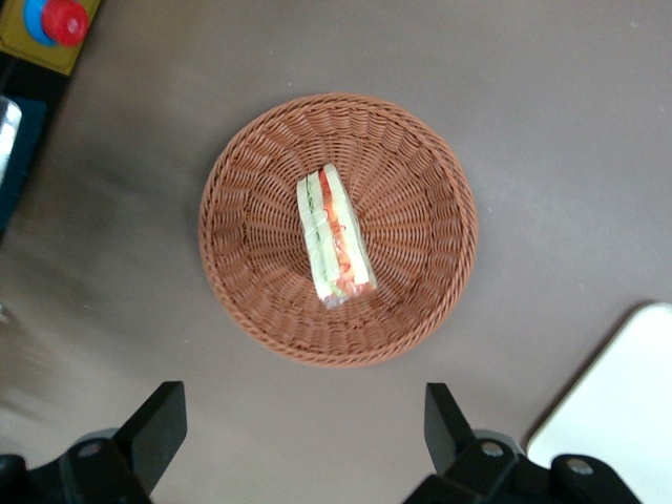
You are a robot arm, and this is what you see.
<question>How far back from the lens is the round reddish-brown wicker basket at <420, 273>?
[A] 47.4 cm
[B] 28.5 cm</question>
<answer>A</answer>
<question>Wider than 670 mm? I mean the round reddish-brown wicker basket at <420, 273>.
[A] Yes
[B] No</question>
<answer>B</answer>
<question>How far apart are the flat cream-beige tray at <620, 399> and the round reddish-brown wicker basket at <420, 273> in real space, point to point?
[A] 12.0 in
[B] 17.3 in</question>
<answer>A</answer>
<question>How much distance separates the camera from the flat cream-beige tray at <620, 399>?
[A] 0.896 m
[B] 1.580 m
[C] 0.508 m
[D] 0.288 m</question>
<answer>C</answer>
